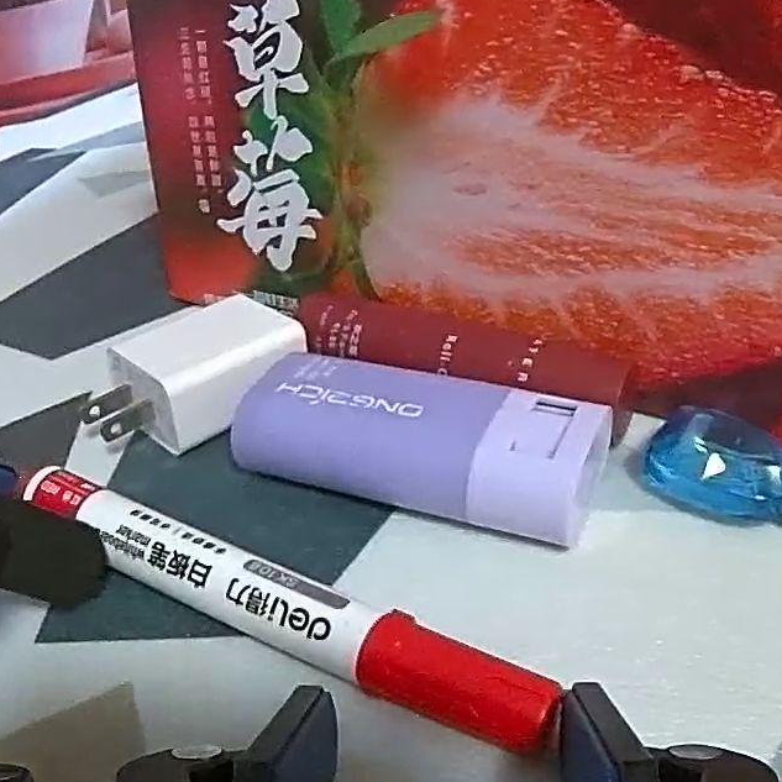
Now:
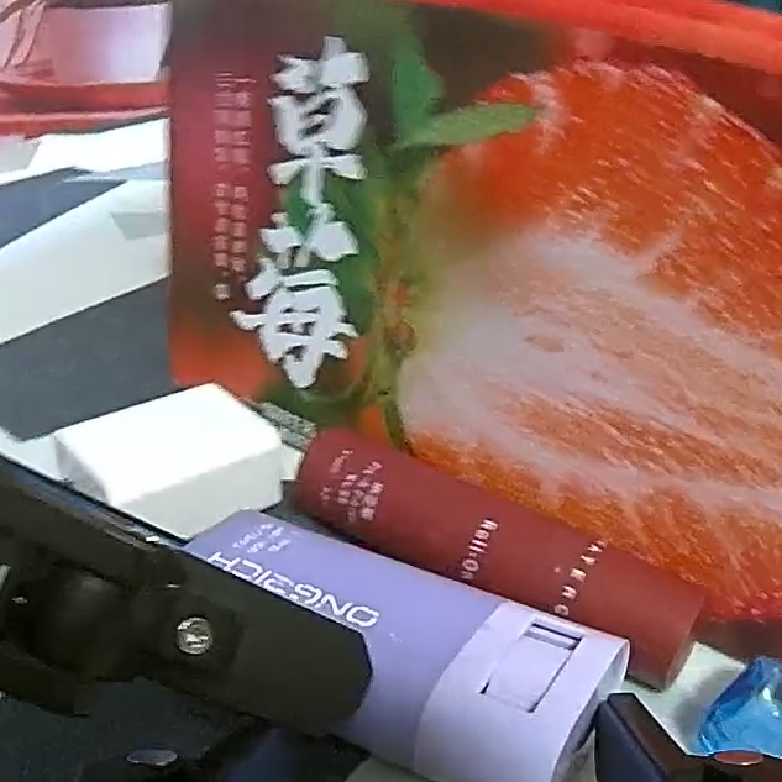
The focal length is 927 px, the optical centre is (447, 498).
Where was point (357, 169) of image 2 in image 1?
[303, 85]
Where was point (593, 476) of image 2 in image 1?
[527, 288]
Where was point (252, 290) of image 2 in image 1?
[231, 199]
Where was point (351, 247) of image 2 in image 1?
[307, 147]
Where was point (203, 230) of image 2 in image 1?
[183, 157]
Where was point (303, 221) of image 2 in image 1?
[266, 134]
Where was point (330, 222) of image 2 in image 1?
[287, 131]
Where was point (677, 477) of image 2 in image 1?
[591, 275]
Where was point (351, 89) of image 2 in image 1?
[288, 23]
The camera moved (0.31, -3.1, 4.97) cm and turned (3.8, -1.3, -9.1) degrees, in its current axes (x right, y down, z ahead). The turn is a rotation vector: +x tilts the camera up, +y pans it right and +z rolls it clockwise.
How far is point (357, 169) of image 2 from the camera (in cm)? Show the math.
In image 1: (303, 85)
Lens distortion: too large to triangulate
Estimated depth ≈ 19.9 cm
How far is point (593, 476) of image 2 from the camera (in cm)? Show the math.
In image 1: (527, 288)
Lens distortion: small
Corrected for the turn = (527, 288) rotated by (-3.8, 1.3, 9.1) degrees = (574, 368)
Parallax in y = 368 - 476 = -108 px
Pixels from centre = 368 - 498 = -130 px
Depth = (focal length · move down - pixels from centre · move ahead) / parallax = (927 · (-3.1) - (-130) · 4.97) / (-108) = (-2873.7 - (-646.1)) / (-108) = -2227.6 / (-108) = 20.6 cm
